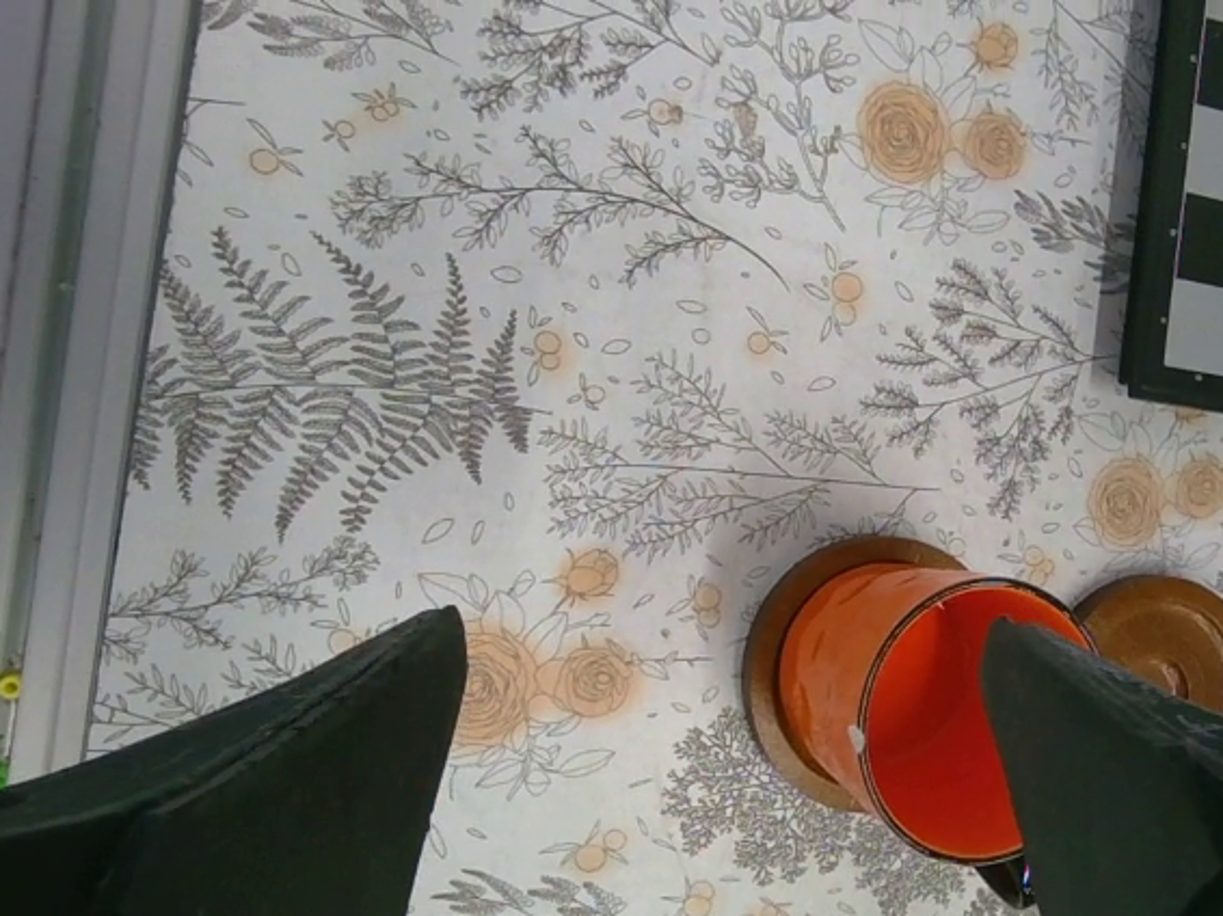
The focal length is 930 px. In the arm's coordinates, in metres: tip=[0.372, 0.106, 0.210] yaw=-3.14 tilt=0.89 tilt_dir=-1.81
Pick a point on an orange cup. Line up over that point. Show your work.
Orange cup: at (921, 772)
Where the gripper would land: (577, 569)
Error right in the picture ~ 0.124 m
Error up in the picture ~ -0.075 m
Picture right, in the arm's axes = (cos(yaw), sin(yaw)) = (cos(-3.14), sin(-3.14)) = (-1.000, -0.002)
Picture up, in the arm's axes = (-sin(yaw), cos(yaw)) = (0.002, -1.000)
Move = error right * picture right + error up * picture up = 0.124 * (-1.000, -0.002) + (-0.075) * (0.002, -1.000) = (-0.124, 0.075) m
Target = tip + move = (0.372, 0.106) + (-0.124, 0.075) = (0.248, 0.181) m
Length of the move = sqrt((-0.124)**2 + 0.075**2) = 0.145 m
Lined up to begin with (within 0.02 m)? 0.145 >= 0.02, so no
